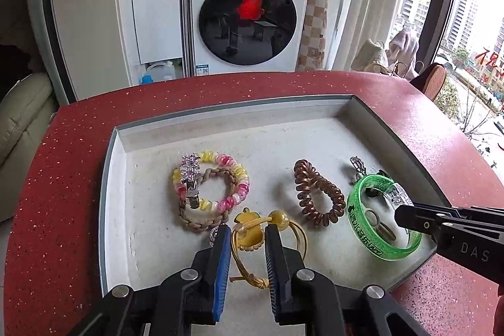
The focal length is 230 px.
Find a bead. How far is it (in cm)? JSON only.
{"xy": [279, 217], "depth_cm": 13.2}
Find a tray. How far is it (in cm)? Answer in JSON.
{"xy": [144, 244], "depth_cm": 15.7}
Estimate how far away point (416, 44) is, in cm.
60.7
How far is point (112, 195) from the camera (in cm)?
16.0
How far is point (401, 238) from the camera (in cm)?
16.9
